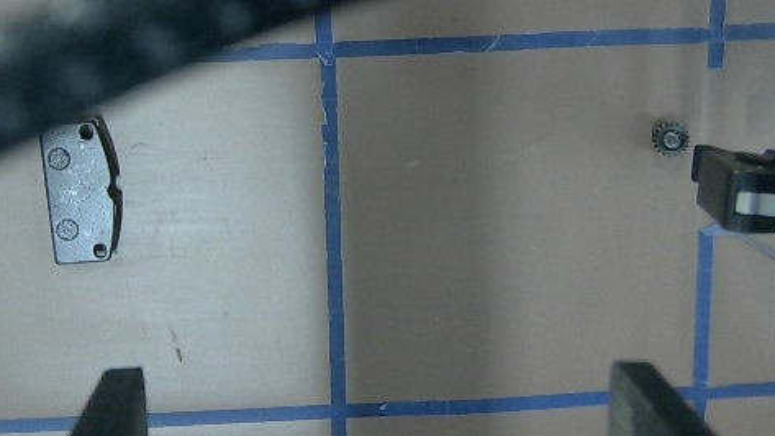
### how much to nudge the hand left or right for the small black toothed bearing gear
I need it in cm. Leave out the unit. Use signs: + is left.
-21.0

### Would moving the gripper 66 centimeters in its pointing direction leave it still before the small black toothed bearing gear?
no

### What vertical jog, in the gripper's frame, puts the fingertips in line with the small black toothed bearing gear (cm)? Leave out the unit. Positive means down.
-0.2

